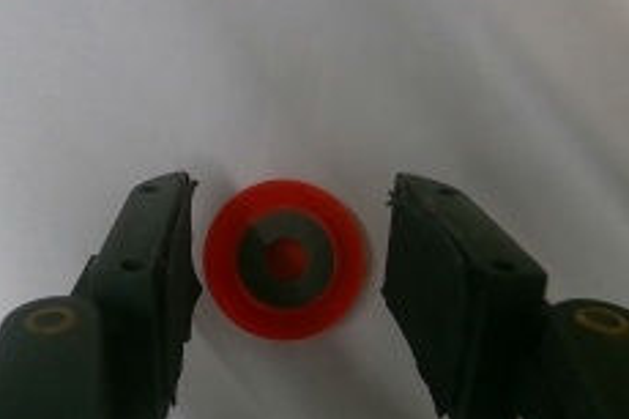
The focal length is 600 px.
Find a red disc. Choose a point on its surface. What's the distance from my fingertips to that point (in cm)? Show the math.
Where the fingertips would meet: at (292, 242), depth ≈ 11.2 cm
Red disc: at (277, 201), depth ≈ 11.1 cm
Ahead = object depth − fingertip depth = 11.1 − 11.2 = -0.1 cm
Right of the fingertips ≈ -0.3 cm
Down from the fingertips ≈ -0.8 cm
Distance = √(ahead² + right² + down²) = √((-0.1)² + (-0.3)² + (-0.8)²) = 0.9 cm
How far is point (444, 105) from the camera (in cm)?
12.1
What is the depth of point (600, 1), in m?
0.123
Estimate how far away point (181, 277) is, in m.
0.088
